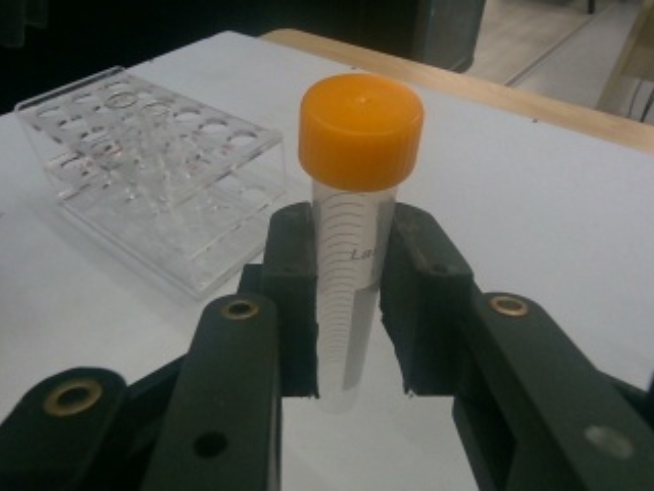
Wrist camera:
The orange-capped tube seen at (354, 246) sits 8 cm from the camera.
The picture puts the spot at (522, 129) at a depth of 39 cm.
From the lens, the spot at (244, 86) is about 46 cm away.
